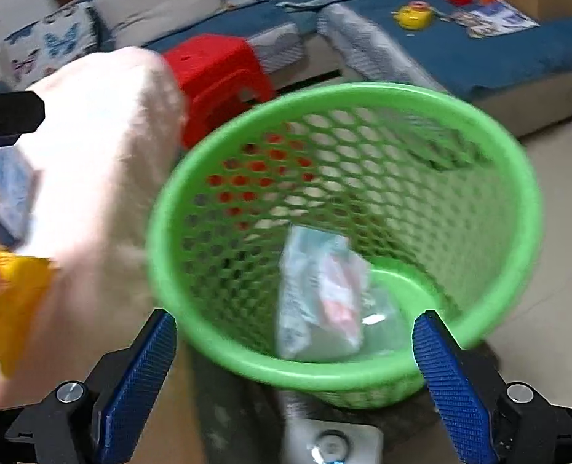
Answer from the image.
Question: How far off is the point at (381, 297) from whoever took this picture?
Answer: That's 36.9cm.

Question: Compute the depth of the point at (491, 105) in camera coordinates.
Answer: It's about 86.7cm away.

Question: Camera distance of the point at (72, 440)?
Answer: Depth: 5.7cm.

